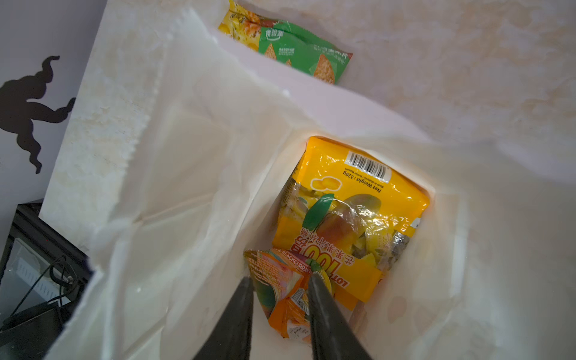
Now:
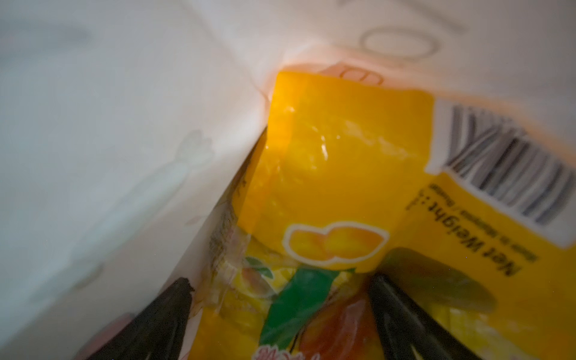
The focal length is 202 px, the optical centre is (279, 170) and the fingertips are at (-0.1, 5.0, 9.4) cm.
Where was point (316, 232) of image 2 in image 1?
[320, 180]
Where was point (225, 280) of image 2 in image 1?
[289, 206]
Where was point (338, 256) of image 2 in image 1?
[327, 187]
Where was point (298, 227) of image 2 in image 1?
[314, 179]
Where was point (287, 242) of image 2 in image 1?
[311, 184]
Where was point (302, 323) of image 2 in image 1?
[318, 225]
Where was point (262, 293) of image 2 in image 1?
[303, 210]
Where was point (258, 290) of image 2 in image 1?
[302, 209]
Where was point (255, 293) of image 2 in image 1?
[301, 210]
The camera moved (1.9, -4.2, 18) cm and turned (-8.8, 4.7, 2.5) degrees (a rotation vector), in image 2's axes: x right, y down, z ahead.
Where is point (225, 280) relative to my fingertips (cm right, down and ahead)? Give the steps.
In image 1: (289, 206)
Lens distortion: small
Without the rotation = (289, 206) rotated by (8.8, -4.7, -2.5) degrees = (273, 174)
Parallax in y = 174 - 280 = -106 px
Pixels from centre = 174 - 170 = 4 px
Depth = (focal length · move down - pixels from centre · move ahead) / parallax = (202 · (-4.2) - 4 · 18) / (-106) = (-848.4 - 72) / (-106) = -920.4 / (-106) = 8.7 cm
Right of the camera ≈ -2.3 cm
Down from the camera ≈ 4.4 cm
From the fingertips = (right, down, depth) - fingertips = (-2.3, 4.4, 8.7) - (-0.1, 5.0, 9.4) = (-2.2, -0.6, -0.7) cm
Between the fingers? maybe
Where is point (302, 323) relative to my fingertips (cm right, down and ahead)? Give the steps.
In image 1: (318, 225)
Lens distortion: small
Without the rotation = (318, 225) rotated by (8.8, -4.7, -2.5) degrees = (302, 191)
Parallax in y = 191 - 323 = -132 px
Pixels from centre = 191 - 170 = 21 px
Depth = (focal length · move down - pixels from centre · move ahead) / parallax = (202 · (-4.2) - 21 · 18) / (-132) = (-848.4 - 378) / (-132) = -1226.4 / (-132) = 9.3 cm
Right of the camera ≈ 1.1 cm
Down from the camera ≈ 6.6 cm
From the fingertips = (right, down, depth) - fingertips = (1.1, 6.6, 9.3) - (-0.1, 5.0, 9.4) = (1.2, 1.6, -0.1) cm
Between the fingers? maybe
